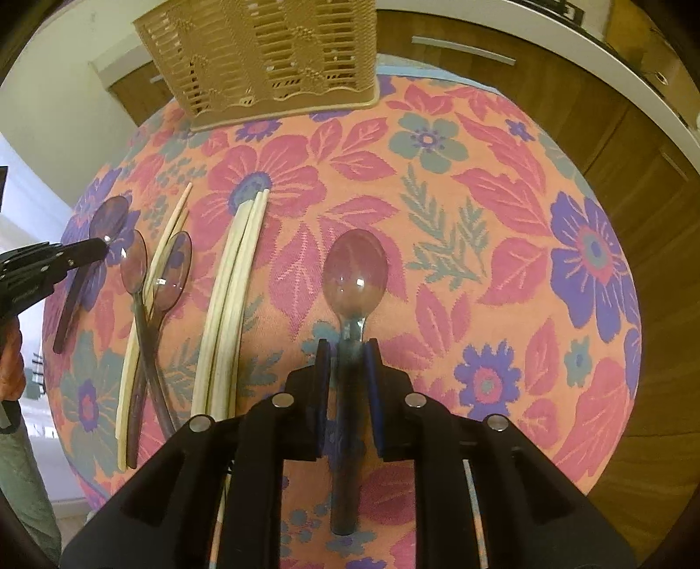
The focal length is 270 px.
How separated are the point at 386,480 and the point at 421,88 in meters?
0.305

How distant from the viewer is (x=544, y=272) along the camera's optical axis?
0.135 meters

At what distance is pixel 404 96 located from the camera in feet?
0.645

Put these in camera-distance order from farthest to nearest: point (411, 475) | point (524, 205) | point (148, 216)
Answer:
point (148, 216) > point (524, 205) > point (411, 475)

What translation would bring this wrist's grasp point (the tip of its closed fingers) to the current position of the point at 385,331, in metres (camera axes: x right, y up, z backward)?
(0.017, 0.013, -0.003)

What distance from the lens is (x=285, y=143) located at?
0.596 feet

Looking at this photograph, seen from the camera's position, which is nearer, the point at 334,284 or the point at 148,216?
the point at 334,284

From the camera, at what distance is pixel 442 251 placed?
0.472 feet

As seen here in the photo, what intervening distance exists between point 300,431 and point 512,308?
4.94 inches

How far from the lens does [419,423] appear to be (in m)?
0.068

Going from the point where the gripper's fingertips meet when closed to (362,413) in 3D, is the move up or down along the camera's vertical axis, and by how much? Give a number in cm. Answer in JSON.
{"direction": "down", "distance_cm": 2.3}

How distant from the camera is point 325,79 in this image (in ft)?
0.544

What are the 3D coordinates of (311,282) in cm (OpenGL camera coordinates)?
(-2.0, 0.1, -14.3)

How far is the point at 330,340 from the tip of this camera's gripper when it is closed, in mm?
14

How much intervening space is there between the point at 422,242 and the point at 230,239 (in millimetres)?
114

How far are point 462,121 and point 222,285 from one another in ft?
0.726

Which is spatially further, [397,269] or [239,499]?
[397,269]

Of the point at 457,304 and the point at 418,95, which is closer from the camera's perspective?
the point at 457,304

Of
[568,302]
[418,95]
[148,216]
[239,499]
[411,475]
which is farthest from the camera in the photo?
[418,95]

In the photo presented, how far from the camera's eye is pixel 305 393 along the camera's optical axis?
8.1cm

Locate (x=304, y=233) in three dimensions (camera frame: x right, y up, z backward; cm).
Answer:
(-2.6, 3.0, -15.3)

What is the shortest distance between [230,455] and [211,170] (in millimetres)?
198

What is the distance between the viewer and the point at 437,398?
119 mm

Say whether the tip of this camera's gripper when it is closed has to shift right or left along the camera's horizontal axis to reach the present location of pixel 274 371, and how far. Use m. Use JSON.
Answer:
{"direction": "left", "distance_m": 0.039}

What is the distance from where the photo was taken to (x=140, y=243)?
162 mm

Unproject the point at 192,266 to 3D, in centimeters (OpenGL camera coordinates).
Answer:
(-10.1, 1.2, -15.2)
